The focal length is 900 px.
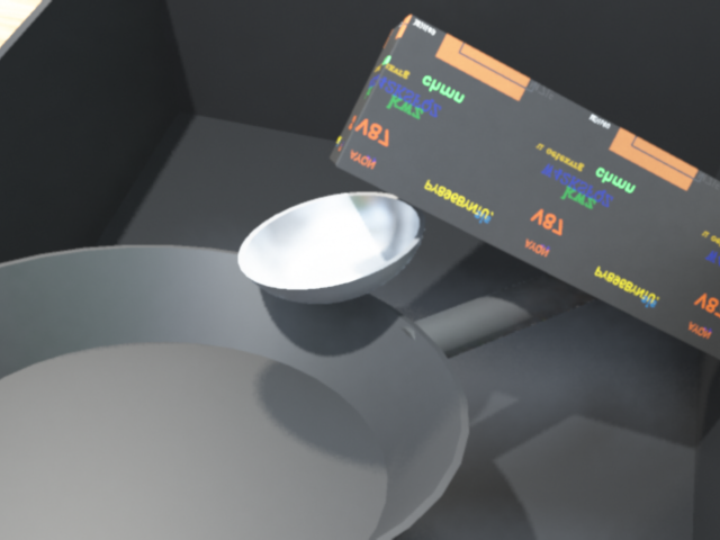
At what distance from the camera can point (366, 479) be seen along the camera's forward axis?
37.7cm

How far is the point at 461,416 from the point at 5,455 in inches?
7.20

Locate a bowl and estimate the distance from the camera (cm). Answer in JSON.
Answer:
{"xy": [333, 246], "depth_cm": 46.4}

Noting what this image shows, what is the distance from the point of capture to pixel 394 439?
1.291 ft

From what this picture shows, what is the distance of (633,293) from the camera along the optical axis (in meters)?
0.407

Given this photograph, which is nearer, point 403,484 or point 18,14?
point 403,484

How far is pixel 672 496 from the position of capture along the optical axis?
0.484 m

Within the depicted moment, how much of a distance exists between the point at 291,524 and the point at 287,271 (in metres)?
0.142

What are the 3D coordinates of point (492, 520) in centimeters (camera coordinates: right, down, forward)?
(7.0, 13.2, 47.5)

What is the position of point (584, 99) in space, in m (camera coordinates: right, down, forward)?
(0.146, -0.111, 0.584)

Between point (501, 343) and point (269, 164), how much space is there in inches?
8.63

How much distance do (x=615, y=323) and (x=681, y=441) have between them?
8.6 centimetres

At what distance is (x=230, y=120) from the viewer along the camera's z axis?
2.241ft

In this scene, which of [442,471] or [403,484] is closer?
[442,471]

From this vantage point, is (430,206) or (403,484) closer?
(403,484)

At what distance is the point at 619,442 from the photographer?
1.658 ft

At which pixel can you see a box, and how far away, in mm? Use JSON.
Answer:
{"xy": [563, 189], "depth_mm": 396}

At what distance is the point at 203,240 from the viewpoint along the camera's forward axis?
0.604m

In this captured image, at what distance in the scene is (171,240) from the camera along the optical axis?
0.604 m
